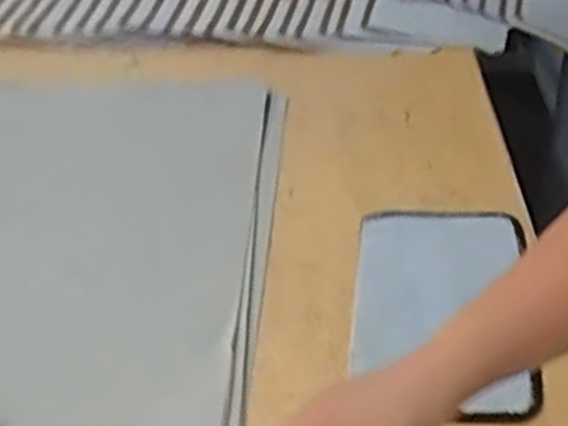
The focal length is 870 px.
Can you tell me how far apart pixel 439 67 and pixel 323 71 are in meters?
0.125

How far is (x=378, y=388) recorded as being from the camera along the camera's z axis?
46.6cm

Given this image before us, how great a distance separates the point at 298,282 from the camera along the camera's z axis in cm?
69.8

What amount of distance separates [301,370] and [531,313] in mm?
225

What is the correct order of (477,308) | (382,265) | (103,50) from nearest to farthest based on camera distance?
(477,308) → (382,265) → (103,50)

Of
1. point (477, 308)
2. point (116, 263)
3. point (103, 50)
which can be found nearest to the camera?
point (477, 308)

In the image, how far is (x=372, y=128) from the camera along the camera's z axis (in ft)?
2.840

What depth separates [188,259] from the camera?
843 mm

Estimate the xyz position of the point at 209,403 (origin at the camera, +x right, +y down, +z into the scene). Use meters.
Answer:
(-0.051, 0.135, 0.621)

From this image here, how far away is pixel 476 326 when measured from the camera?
0.457 meters

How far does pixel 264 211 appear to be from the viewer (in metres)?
0.788

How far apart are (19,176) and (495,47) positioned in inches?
20.66

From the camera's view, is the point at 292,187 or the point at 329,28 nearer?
the point at 292,187

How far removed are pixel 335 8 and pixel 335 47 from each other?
77 mm

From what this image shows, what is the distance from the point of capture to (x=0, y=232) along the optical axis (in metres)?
0.734

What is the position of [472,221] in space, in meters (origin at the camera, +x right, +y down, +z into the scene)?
(0.163, 0.007, 0.739)

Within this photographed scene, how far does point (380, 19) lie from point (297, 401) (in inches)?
21.00

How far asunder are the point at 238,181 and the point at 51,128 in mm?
188

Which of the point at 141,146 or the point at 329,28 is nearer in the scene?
the point at 141,146

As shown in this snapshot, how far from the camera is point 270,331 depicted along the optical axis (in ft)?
2.134

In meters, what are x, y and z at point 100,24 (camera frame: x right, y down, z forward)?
(-0.207, -0.216, 1.022)

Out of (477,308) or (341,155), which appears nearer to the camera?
(477,308)

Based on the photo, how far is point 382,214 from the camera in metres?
0.755
